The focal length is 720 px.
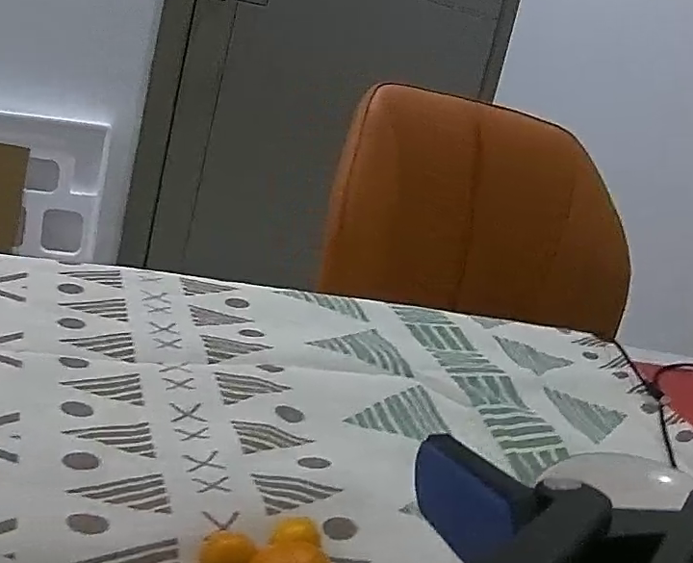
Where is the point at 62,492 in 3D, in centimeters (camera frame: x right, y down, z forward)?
(-12.8, 9.9, 30.2)

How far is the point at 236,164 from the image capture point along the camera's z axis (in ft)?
5.761

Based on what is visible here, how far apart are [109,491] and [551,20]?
5.433ft

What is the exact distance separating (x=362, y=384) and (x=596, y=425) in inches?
7.65

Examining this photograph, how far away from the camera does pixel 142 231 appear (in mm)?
1756

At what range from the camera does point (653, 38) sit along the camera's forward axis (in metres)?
1.317

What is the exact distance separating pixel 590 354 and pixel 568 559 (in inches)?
23.74

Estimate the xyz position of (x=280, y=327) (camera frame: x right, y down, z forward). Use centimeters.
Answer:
(-4.8, 3.4, 52.0)

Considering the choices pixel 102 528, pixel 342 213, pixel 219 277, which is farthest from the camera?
pixel 219 277

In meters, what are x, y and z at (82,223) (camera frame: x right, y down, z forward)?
(-0.645, -0.143, 1.671)

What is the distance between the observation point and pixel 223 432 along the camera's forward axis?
0.387 metres

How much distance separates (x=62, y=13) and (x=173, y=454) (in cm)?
144.1

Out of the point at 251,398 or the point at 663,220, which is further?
the point at 663,220

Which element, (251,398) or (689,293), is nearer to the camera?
(251,398)

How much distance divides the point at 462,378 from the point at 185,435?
0.735ft

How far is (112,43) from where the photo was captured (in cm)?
154.7

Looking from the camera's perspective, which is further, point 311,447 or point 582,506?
point 311,447

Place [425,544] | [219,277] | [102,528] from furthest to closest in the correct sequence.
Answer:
1. [219,277]
2. [425,544]
3. [102,528]

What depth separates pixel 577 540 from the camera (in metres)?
0.085

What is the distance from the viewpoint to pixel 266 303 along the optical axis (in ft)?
1.806

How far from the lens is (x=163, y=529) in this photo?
301 mm

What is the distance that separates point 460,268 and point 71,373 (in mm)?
618

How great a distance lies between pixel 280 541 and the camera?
0.282m
